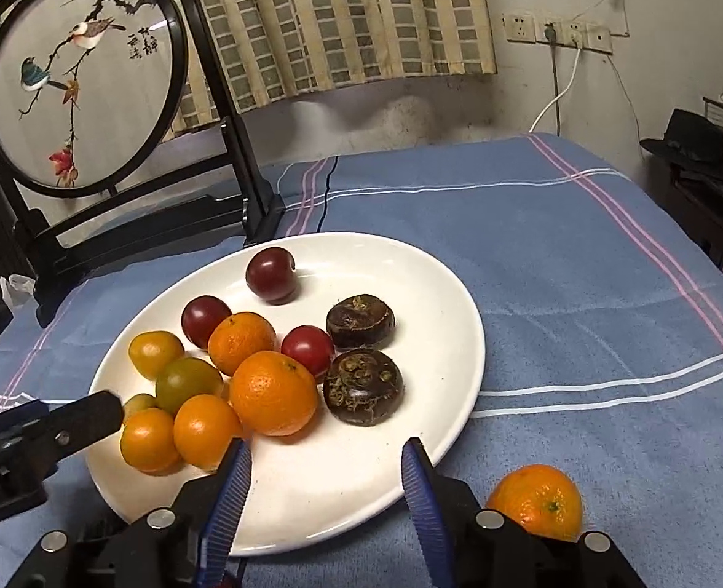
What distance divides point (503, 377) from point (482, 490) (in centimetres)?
7.2

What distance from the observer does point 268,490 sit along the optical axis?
0.543ft

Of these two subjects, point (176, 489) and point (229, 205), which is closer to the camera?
point (176, 489)

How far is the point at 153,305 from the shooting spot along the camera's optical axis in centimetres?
27.7

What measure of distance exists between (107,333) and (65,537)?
0.335 m

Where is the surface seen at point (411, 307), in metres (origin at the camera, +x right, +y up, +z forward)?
(0.034, -0.008, 0.253)

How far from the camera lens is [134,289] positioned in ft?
1.262

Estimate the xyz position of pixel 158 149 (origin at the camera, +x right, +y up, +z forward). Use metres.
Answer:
(-0.598, 0.466, 0.980)

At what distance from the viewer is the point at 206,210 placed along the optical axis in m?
0.400

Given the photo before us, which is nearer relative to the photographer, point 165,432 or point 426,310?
point 165,432

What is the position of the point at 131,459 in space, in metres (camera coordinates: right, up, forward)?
(-0.125, -0.087, 0.164)

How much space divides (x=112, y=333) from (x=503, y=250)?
1.247 ft

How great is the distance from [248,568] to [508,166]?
20.07 inches

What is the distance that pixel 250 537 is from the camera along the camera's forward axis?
0.128 meters

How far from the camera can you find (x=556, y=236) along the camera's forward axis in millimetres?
316

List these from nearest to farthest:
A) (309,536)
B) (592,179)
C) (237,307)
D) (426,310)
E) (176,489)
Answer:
(309,536) < (176,489) < (426,310) < (237,307) < (592,179)

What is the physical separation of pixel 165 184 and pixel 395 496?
15.54 inches

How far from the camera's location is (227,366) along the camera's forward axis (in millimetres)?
216

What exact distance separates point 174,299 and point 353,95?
865 mm

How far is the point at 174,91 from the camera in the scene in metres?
0.323

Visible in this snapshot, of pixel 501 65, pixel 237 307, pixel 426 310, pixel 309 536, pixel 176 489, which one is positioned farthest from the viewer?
pixel 501 65

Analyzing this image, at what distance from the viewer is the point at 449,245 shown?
332 millimetres

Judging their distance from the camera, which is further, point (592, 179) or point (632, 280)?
point (592, 179)
